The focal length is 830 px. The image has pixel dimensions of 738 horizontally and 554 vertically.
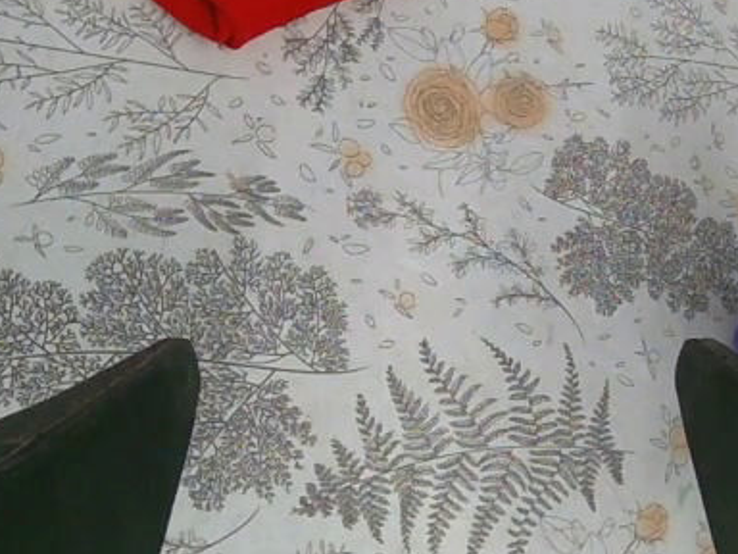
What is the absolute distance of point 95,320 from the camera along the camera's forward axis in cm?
33.0

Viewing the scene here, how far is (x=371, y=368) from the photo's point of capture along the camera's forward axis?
0.359 metres

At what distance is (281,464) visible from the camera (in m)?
0.342

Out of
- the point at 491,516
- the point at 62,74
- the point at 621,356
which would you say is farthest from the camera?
the point at 621,356

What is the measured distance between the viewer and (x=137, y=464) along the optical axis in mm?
125

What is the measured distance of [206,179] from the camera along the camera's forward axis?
34.9 cm

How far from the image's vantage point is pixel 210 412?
1.106 ft

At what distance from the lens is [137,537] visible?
12.6cm

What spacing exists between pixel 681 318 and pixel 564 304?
0.225ft

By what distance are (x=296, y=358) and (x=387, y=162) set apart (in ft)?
0.315

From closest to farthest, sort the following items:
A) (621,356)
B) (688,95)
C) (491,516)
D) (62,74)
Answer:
1. (62,74)
2. (491,516)
3. (621,356)
4. (688,95)

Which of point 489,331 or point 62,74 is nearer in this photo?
point 62,74

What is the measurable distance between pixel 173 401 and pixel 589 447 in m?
0.284

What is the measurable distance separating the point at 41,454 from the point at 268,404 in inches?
9.82

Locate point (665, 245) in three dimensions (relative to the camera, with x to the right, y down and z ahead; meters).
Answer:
(0.153, -0.016, 0.411)

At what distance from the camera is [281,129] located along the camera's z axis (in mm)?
360

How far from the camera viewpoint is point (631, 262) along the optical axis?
404mm

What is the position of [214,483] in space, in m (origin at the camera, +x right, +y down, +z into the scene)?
(-0.059, 0.080, 0.334)

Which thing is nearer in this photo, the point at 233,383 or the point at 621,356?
the point at 233,383

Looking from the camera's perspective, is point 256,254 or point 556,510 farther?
point 556,510

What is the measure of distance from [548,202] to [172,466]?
28.8 centimetres

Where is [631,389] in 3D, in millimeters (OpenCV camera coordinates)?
(128, 55, 394)

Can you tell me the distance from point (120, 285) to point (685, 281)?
27.1cm
